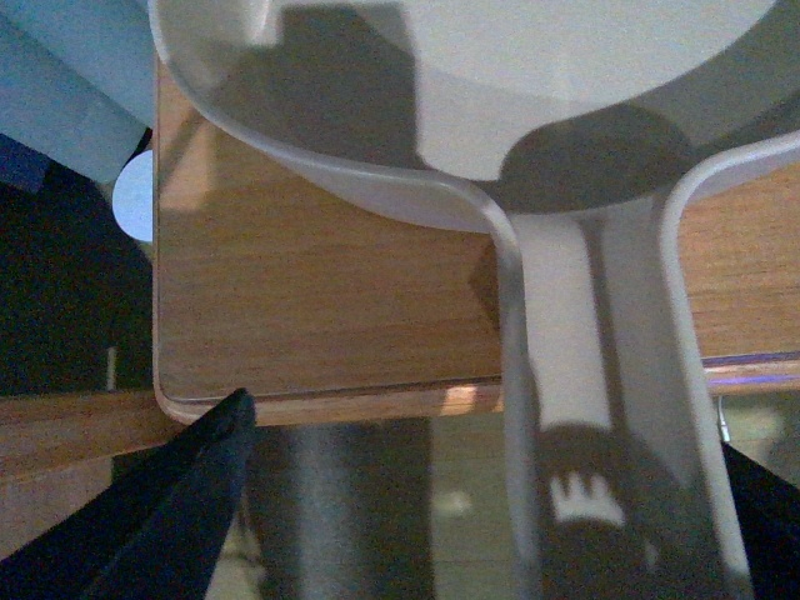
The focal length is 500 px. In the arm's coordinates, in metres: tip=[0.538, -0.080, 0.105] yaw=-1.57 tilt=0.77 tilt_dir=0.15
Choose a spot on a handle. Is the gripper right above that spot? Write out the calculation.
Handle: at (588, 375)
Where the gripper would land: (451, 417)
Error right in the image ≈ 0.028 m
Error up in the image ≈ 0.007 m
Image right, in the arm's axes = (cos(yaw), sin(yaw)) = (cos(-1.57), sin(-1.57)) = (0.001, -1.000)
Image up, in the arm's axes = (-sin(yaw), cos(yaw)) = (1.000, 0.001)
Move = error right × image right + error up × image up = 0.028 × (0.001, -1.000) + 0.007 × (1.000, 0.001) = (0.007, -0.028) m
Target = tip + move = (0.538, -0.080) + (0.007, -0.028) = (0.545, -0.108) m
Distance to move = √(0.007² + (-0.028)²) = 0.029 m
Lined up (within 0.02 m)? 0.029 ≥ 0.02, so no
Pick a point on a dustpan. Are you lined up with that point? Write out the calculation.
Dustpan: at (500, 88)
Where the gripper would land: (451, 417)
Error right in the image ≈ 0.018 m
Error up in the image ≈ 0.108 m
Image right, in the arm's axes = (cos(yaw), sin(yaw)) = (cos(-1.57), sin(-1.57)) = (0.001, -1.000)
Image up, in the arm's axes = (-sin(yaw), cos(yaw)) = (1.000, 0.001)
Move = error right × image right + error up × image up = 0.018 × (0.001, -1.000) + 0.108 × (1.000, 0.001) = (0.108, -0.018) m
Target = tip + move = (0.538, -0.080) + (0.108, -0.018) = (0.646, -0.098) m
Distance to move = √(0.108² + (-0.018)²) = 0.109 m
Lined up (within 0.02 m)? 0.109 ≥ 0.02, so no
